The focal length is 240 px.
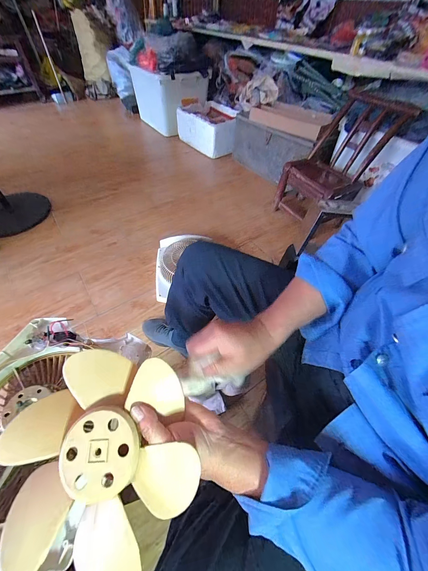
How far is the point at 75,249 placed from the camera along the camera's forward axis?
4.156ft

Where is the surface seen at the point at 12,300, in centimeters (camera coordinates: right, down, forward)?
(-94.9, 6.5, 106.4)

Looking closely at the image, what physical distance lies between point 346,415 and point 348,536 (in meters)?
0.126

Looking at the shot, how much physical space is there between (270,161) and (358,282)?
1621 millimetres

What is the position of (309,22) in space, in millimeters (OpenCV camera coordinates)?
(656, -1823, 1563)

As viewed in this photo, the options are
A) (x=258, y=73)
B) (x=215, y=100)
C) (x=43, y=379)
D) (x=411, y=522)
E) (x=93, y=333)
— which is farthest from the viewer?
(x=215, y=100)

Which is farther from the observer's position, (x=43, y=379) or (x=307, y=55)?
(x=307, y=55)

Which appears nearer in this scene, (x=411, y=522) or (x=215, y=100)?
(x=411, y=522)

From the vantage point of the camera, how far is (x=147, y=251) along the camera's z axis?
4.252ft

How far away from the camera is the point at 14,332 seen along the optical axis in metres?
0.982

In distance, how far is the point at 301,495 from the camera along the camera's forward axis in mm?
278

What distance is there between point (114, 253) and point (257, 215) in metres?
0.931

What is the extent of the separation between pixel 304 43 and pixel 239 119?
0.618 m

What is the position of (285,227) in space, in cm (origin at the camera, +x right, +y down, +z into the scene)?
(43.2, -36.1, 145.3)

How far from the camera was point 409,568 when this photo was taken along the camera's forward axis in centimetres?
24.4

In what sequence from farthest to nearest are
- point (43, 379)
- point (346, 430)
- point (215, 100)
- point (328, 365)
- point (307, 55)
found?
1. point (215, 100)
2. point (307, 55)
3. point (43, 379)
4. point (328, 365)
5. point (346, 430)

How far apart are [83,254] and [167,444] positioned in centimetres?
121.8

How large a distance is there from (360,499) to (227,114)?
2628 mm

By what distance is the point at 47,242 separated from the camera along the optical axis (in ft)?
4.182

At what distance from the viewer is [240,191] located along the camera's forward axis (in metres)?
1.707

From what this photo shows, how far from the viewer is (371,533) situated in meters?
0.262

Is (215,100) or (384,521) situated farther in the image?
(215,100)

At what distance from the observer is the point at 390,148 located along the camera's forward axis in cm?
126.2
